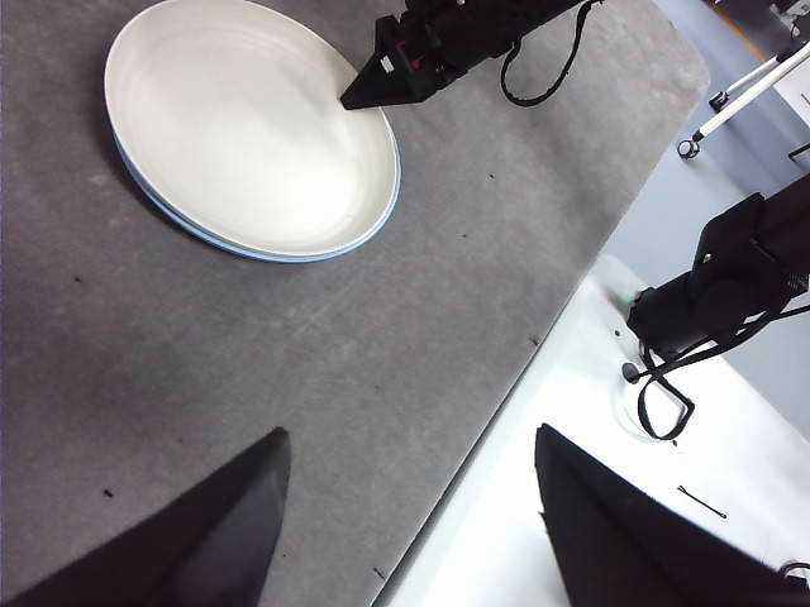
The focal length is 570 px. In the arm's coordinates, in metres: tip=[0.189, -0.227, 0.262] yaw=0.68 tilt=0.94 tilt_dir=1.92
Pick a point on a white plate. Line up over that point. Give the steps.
White plate: pixel (237, 135)
Going straight down, the gripper lands at: (238, 558)
Gap right in the picture ≈ -0.043 m
Gap up in the picture ≈ 0.276 m
Picture right, in the arm's axes = (cos(yaw), sin(yaw)) = (cos(0.68), sin(0.68)) = (0.778, 0.629)
Picture up, in the arm's axes = (-sin(yaw), cos(yaw)) = (-0.629, 0.778)
Move = gap right × picture right + gap up × picture up = -0.043 × (0.778, 0.629) + 0.276 × (-0.629, 0.778) = (-0.207, 0.188) m
Target = tip + move = (0.189, -0.227) + (-0.207, 0.188) = (-0.018, -0.039) m
Length of the move = √((-0.207)² + 0.188²) = 0.280 m
Lined up to begin with (within 0.02 m)? 0.280 ≥ 0.02, so no
